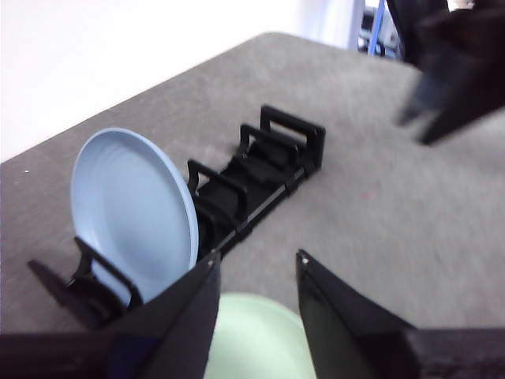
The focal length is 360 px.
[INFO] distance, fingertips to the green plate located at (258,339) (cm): 28.2
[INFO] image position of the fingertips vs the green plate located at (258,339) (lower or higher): higher
